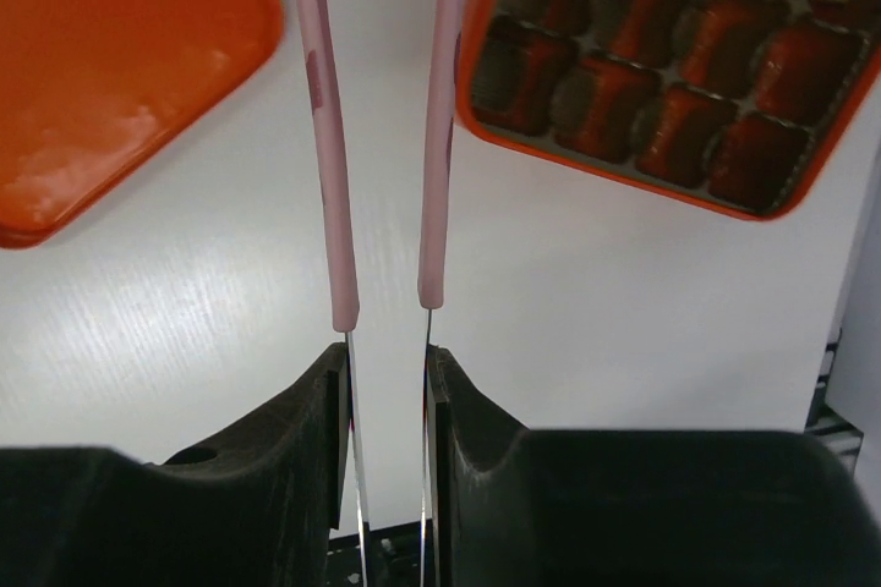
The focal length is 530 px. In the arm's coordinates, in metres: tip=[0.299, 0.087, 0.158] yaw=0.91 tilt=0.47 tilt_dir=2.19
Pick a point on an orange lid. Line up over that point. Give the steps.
Orange lid: pixel (44, 91)
Where the gripper would land: (362, 213)
Gap right in the image ≈ -0.142 m
Gap up in the image ≈ 0.064 m
Image right, in the arm's axes = (cos(yaw), sin(yaw)) = (cos(0.91), sin(0.91)) = (0.614, 0.790)
Image up, in the arm's axes = (-sin(yaw), cos(yaw)) = (-0.790, 0.614)
Move = gap right × image right + gap up × image up = -0.142 × (0.614, 0.790) + 0.064 × (-0.790, 0.614) = (-0.138, -0.073) m
Goal = tip + move = (0.299, 0.087) + (-0.138, -0.073) = (0.161, 0.014) m
Length of the move = √((-0.138)² + (-0.073)²) = 0.156 m
Lined up already (within 0.02 m)? 0.156 ≥ 0.02, so no
